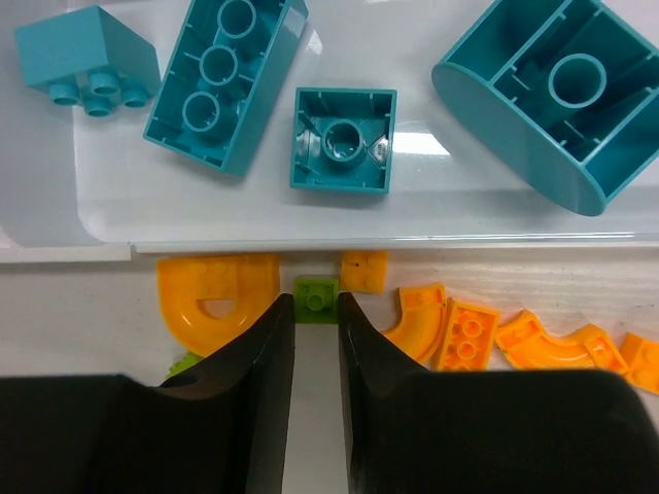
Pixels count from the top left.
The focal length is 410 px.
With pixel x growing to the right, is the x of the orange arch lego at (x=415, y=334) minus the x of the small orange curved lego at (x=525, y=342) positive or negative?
Negative.
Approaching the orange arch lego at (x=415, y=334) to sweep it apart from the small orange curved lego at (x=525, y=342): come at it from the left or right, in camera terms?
Right.
